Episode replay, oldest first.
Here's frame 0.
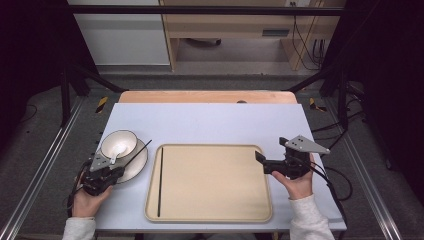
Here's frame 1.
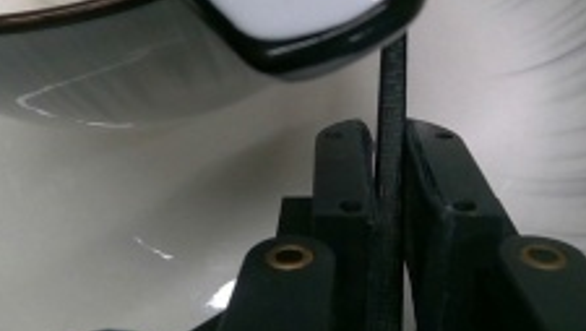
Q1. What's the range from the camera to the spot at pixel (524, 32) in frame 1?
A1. 13.3 cm from the camera.

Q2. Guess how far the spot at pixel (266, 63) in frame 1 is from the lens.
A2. 4.4 cm from the camera.

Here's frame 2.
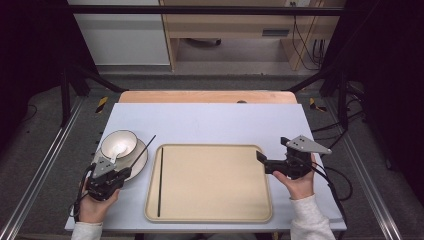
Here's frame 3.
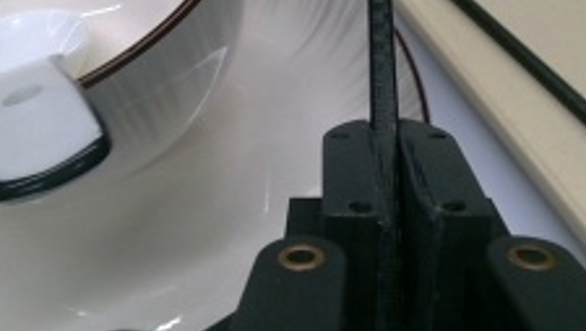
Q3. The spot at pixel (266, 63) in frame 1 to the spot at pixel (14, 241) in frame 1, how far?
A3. I get 11.0 cm.

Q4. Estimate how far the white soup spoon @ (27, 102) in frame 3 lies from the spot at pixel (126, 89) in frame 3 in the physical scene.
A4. Close to 2.7 cm.

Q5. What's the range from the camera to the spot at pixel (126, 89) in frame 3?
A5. 11.2 cm or so.

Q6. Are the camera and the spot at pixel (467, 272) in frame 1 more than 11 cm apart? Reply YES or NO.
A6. NO.

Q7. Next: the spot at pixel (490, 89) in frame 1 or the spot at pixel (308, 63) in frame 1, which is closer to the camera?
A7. The spot at pixel (308, 63) in frame 1 is closest.

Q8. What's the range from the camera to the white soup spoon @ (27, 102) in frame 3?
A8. Close to 8.7 cm.

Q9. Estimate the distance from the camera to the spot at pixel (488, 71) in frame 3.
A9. Roughly 18.6 cm from the viewpoint.

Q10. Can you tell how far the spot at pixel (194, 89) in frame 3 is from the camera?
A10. It's about 13.2 cm away.

